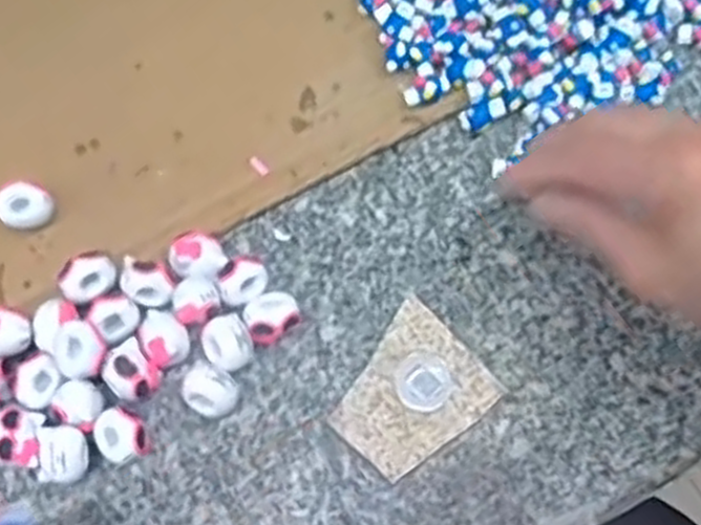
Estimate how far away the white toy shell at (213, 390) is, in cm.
38.6
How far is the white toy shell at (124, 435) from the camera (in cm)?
38.1
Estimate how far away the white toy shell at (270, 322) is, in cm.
39.4
